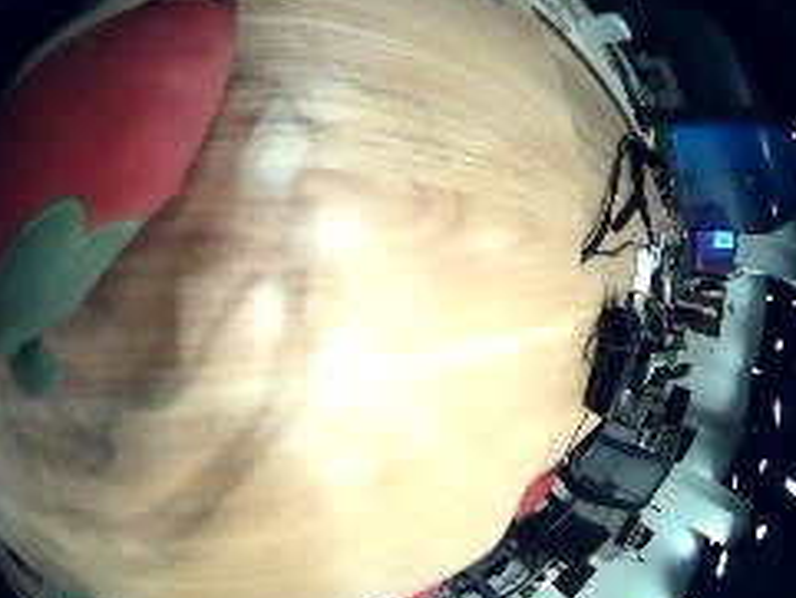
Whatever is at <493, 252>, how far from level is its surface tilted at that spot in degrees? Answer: 0
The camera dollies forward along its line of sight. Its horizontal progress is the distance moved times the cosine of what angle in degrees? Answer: 61
